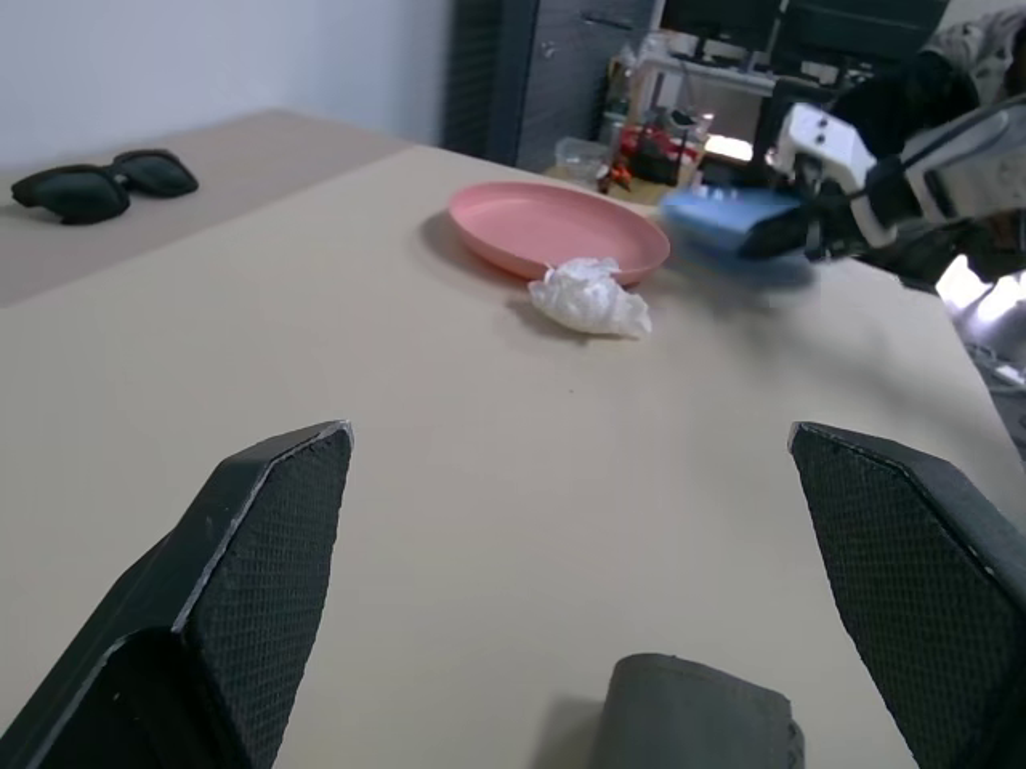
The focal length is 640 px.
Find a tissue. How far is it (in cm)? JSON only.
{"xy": [579, 295], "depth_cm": 41.7}
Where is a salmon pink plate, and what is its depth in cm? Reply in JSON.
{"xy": [529, 228], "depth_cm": 56.8}
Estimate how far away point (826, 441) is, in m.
0.091
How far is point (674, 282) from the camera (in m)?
0.533
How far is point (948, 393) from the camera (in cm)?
44.6
